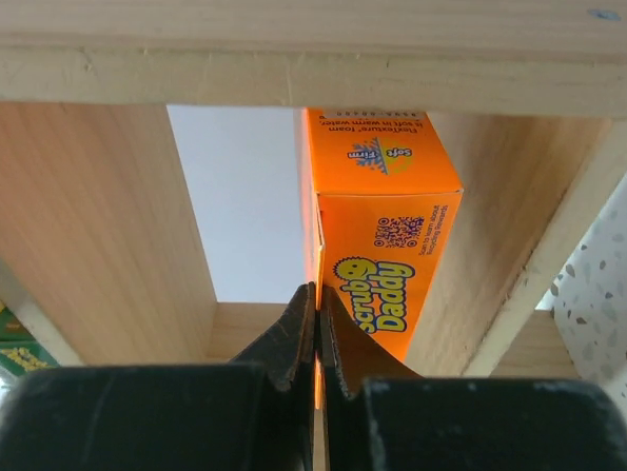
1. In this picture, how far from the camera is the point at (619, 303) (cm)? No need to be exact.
39 centimetres, roughly.
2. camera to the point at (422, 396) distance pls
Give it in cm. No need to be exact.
I'd say 3 centimetres.
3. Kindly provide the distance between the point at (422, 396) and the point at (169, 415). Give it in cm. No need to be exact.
That's roughly 2 centimetres.
